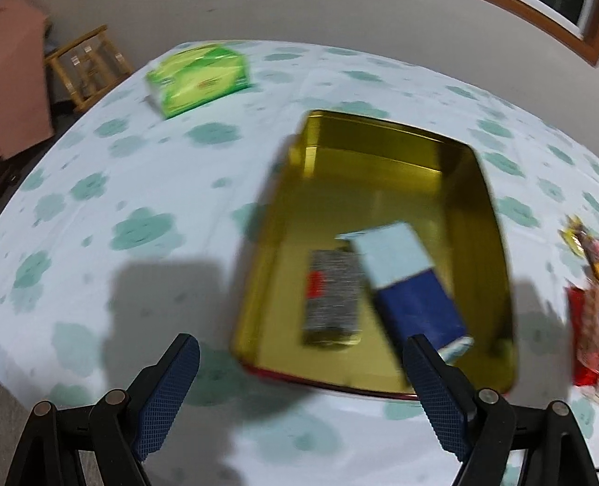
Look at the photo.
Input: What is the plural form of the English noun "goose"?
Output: The plural form of "goose" is "geese".
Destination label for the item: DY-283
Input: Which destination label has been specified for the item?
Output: DY-283
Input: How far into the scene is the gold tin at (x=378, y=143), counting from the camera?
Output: I'd estimate 0.275 metres.
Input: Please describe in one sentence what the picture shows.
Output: The picture shows two black gripper fingers above a table with a patterned white and green covering, on which there are a gold-coloured container with items inside and several packets around it.
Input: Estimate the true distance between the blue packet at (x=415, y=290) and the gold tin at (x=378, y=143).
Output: About 0.158 metres, straight-line.
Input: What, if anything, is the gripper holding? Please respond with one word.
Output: Nothing
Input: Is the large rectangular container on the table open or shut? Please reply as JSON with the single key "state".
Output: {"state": "open"}
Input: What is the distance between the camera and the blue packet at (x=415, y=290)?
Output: Somewhere near 0.194 metres.
